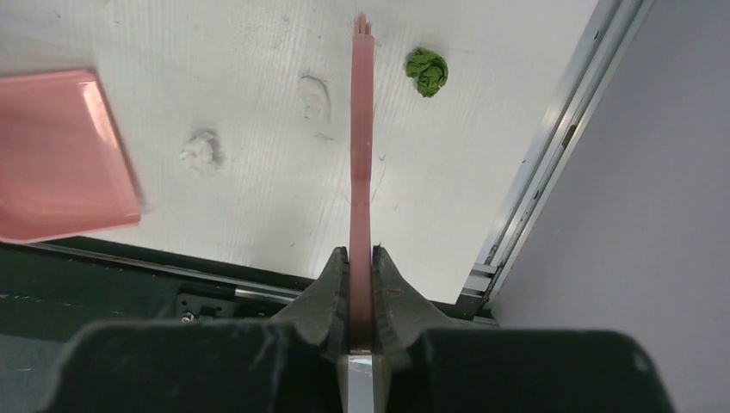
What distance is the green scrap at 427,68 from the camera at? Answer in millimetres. 318 mm.
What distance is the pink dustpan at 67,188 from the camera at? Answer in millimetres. 366 mm.
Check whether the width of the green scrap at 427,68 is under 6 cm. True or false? True.
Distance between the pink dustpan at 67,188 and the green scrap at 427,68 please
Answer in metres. 0.367 m.
